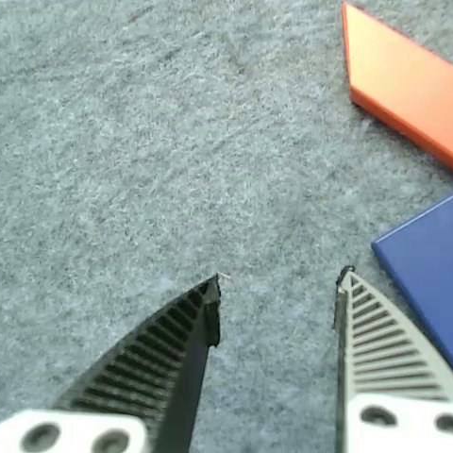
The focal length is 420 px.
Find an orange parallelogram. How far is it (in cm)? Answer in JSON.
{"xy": [406, 85], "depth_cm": 14.0}
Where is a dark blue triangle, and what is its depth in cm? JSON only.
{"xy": [437, 255], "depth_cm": 12.8}
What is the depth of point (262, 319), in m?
0.146
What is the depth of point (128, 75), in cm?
17.9
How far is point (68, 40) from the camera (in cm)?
19.1
